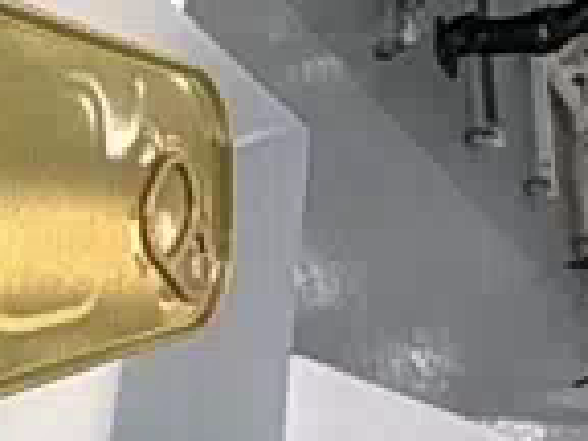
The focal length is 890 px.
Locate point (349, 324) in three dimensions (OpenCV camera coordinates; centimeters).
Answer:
(14.5, 26.4, 227.5)

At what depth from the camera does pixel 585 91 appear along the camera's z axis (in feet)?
13.93

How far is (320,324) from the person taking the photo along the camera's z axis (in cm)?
217.4

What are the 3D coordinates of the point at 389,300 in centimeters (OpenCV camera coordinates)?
(27.2, 22.0, 247.3)

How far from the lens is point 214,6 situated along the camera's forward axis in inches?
83.48

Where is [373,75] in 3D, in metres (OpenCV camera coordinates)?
(0.249, -0.450, 2.720)

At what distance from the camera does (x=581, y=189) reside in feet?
13.45

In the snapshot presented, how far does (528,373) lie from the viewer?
3.17m

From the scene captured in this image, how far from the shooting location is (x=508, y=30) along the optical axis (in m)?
2.87

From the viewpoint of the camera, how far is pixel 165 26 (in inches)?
13.01

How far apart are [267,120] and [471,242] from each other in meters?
2.72

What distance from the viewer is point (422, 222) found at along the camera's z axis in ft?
9.01

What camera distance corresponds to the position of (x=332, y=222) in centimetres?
232.8

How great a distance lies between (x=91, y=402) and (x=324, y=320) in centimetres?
183.8
